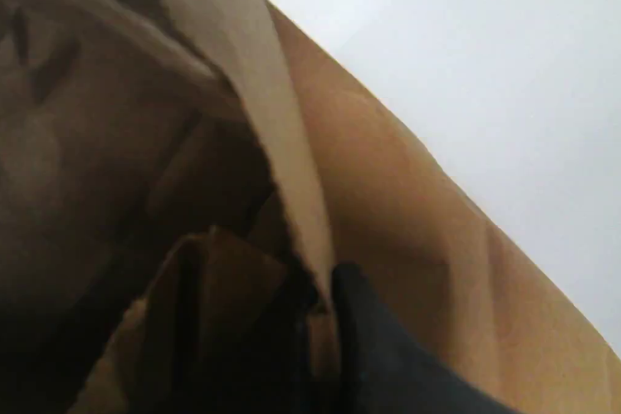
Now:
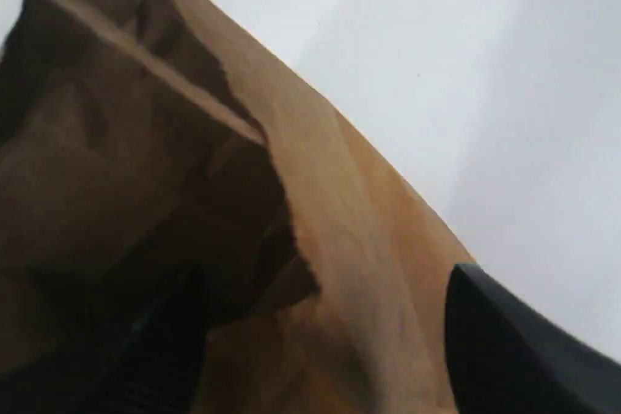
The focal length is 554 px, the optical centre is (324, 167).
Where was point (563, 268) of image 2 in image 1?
out of view
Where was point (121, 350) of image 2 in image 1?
on the gripper
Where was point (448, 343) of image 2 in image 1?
on the gripper
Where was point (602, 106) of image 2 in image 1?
out of view
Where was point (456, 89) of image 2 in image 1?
out of view
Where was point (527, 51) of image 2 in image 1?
out of view
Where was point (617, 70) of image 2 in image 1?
out of view
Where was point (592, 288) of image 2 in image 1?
out of view
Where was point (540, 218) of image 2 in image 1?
out of view
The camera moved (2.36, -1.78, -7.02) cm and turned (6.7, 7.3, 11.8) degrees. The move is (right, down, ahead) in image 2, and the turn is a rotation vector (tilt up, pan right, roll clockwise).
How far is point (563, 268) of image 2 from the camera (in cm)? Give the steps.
Match in image 1: out of view, so can't triangulate
Depth ≈ 28.8 cm
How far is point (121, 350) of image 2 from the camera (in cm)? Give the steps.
Match in image 1: it moves with the camera, so can't triangulate
Depth ≈ 7.9 cm
